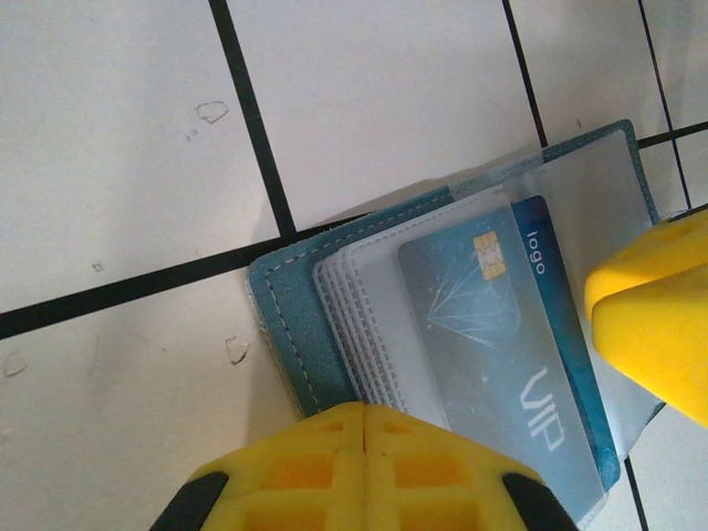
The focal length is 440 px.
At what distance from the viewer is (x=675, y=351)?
9.0 cm

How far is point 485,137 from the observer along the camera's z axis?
0.428ft

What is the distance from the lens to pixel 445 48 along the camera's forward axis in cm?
12.5

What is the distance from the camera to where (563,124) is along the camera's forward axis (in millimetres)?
153

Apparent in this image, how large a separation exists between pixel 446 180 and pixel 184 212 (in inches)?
2.76

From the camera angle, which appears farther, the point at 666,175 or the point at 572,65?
the point at 666,175

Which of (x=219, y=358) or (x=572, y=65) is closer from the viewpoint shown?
(x=219, y=358)

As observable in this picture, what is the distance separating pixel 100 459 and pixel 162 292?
0.029m

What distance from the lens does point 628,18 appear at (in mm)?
187

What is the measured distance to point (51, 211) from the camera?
0.072 m

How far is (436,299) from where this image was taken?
0.098 m

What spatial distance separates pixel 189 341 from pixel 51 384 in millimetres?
22

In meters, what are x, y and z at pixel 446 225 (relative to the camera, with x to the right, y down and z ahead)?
(0.022, -0.010, 0.102)

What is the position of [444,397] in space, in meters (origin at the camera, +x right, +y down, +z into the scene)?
(0.020, 0.029, 0.097)

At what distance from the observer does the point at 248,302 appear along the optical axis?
0.088 m

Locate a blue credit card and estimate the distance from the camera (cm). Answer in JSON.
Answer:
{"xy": [498, 321], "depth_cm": 10.7}

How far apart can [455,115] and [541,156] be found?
0.098ft
